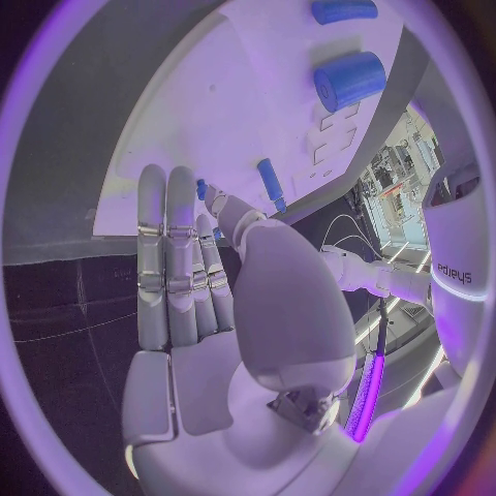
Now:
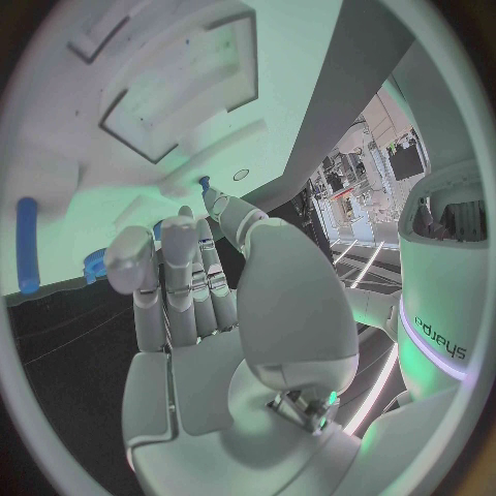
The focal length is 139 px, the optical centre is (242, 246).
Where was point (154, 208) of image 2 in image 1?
[283, 188]
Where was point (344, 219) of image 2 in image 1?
[395, 218]
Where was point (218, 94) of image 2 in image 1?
[337, 145]
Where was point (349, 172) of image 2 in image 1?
[398, 166]
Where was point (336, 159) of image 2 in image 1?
[383, 153]
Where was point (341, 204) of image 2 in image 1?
[391, 201]
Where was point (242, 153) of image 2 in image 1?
[329, 162]
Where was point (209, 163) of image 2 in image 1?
[316, 167]
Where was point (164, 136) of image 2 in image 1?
[319, 156]
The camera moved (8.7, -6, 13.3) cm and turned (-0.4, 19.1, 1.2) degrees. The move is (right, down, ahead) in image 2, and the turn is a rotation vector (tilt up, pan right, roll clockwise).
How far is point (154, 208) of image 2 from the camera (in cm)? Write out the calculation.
In image 1: (283, 188)
Lens distortion: too large to triangulate
Estimated depth ~ 13.4 cm
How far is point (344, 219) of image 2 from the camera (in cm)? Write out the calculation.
In image 1: (395, 218)
Lens distortion: too large to triangulate
Estimated depth ~ 296.8 cm
